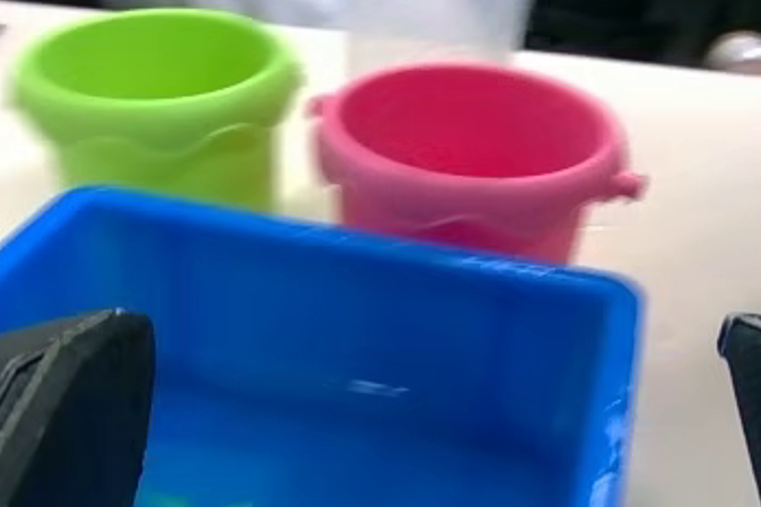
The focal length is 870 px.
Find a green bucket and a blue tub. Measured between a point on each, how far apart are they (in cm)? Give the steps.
Green bucket: at (209, 99), depth ≈ 31.1 cm
Blue tub: at (487, 457), depth ≈ 28.5 cm
Difference in the image plane ≈ 16.0 cm
Depth difference = 31.1 - 28.5 = 2.6 cm
Straight-line distance = √(difference in the image plane² + depth difference²) = √(16.0² + 2.6²) = 16.2 cm
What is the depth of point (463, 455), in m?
0.286
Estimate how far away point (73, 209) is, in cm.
27.4
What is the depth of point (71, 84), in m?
0.366
